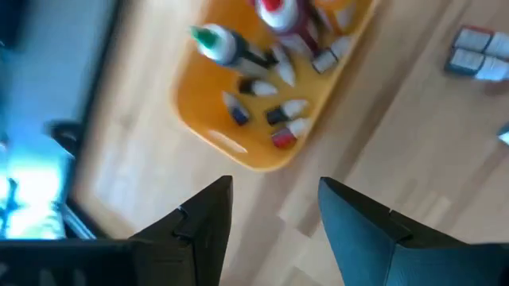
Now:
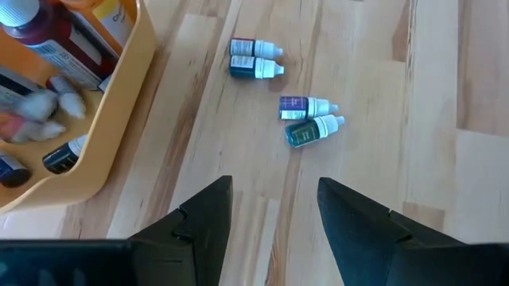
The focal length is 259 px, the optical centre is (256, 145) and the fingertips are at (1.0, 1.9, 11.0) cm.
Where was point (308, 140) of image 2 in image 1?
out of view
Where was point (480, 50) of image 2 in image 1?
out of view
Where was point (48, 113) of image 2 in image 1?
[268, 77]
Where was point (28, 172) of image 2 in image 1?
[250, 118]
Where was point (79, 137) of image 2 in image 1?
[289, 101]
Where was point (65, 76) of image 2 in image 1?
[283, 46]
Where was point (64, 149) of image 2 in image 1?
[277, 109]
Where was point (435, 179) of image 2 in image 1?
out of view
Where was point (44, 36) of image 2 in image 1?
[293, 33]
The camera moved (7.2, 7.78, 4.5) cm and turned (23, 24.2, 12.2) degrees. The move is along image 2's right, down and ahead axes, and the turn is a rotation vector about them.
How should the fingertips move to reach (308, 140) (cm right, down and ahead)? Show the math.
Match in image 1: out of view, so can't triangulate
Depth ~ 20.6 cm
Right of the camera = (x - centre x) * depth / focal length = (308 - 256) * 20.6 / 259 = 4.1 cm
Down from the camera = (y - centre y) * depth / focal length = (140 - 145) * 20.6 / 259 = -0.4 cm
Offset = (right, down, depth) - fingertips = (4.1, -0.4, 20.6) - (1.0, 1.9, 11.0) = (3.1, -2.3, 9.6) cm
Is that point where the fingertips would close? no
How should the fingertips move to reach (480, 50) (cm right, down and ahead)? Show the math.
Match in image 1: out of view, so can't triangulate
Depth ~ 23.5 cm
Right of the camera ~ 20.7 cm
Down from the camera ~ -8.7 cm
Offset = (right, down, depth) - fingertips = (20.7, -8.7, 23.5) - (1.0, 1.9, 11.0) = (19.7, -10.6, 12.5) cm
Is that point where the fingertips would close? no
